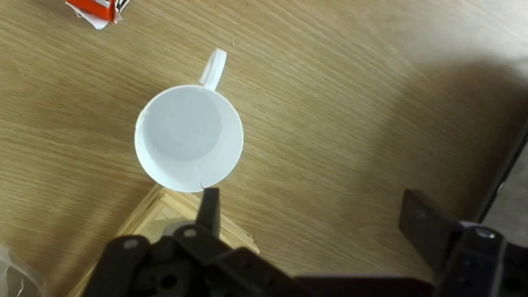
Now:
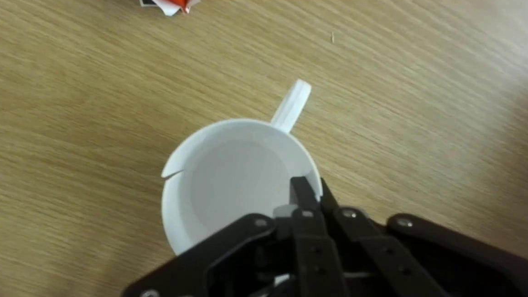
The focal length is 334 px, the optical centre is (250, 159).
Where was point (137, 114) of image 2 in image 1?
[80, 102]
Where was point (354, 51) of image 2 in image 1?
[250, 53]
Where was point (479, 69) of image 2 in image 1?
[345, 67]
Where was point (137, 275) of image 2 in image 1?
[86, 226]
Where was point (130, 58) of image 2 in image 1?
[71, 58]
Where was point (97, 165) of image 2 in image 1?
[49, 142]
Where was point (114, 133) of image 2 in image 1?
[62, 117]
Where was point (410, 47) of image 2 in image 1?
[293, 50]
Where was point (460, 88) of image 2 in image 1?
[331, 81]
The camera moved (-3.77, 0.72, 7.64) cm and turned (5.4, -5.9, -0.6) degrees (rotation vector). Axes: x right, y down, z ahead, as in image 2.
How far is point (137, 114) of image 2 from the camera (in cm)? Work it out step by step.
Same point in image 1: (80, 102)
Lens distortion: small
Corrected for the turn = (80, 102) rotated by (-5.4, 5.9, 0.6) degrees = (123, 134)
Parallax in y = 134 - 114 = 20 px
Pixels from centre = 134 - 159 = -25 px
Depth = (focal length · move down - pixels from centre · move ahead) / parallax = (334 · 0.72 - (-25) · 7.64) / 20 = (240.48 - (-191)) / 20 = 431.48 / 20 = 21.6 cm
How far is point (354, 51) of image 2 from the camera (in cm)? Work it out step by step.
Same point in image 1: (250, 53)
Lens distortion: small
Corrected for the turn = (250, 53) rotated by (-5.4, 5.9, 0.6) degrees = (285, 86)
Parallax in x = 285 - 354 = -69 px
Pixels from centre = 285 - 250 = 35 px
Depth = (focal length · move right - pixels from centre · move ahead) / parallax = (334 · (-3.77) - 35 · 7.64) / (-69) = (-1259.18 - 267.4) / (-69) = -1526.58 / (-69) = 22.1 cm
